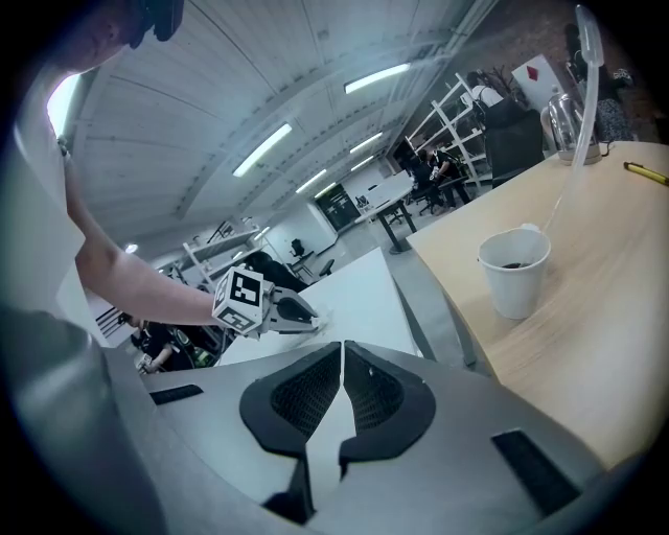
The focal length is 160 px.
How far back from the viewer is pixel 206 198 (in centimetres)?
239.0

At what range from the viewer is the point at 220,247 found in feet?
7.780

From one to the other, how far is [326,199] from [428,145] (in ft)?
10.706

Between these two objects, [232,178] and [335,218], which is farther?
[335,218]

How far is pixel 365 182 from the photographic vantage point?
487.8 centimetres

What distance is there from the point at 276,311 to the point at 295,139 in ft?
11.956

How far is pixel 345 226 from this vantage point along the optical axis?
4.977 metres

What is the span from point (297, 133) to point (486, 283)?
3.642 m

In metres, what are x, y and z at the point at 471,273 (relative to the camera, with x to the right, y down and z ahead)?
(0.204, 0.010, 0.204)

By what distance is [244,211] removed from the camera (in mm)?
3737

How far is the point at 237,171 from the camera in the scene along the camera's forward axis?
201.9 cm

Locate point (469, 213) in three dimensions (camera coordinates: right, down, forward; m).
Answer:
(0.356, -0.146, 0.353)

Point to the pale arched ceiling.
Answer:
(210, 85)

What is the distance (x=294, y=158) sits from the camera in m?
3.191

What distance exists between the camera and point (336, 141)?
3.549m

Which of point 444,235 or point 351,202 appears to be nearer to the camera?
point 444,235

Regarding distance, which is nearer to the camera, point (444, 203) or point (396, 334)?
point (396, 334)

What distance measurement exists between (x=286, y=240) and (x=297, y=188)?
170.8 cm
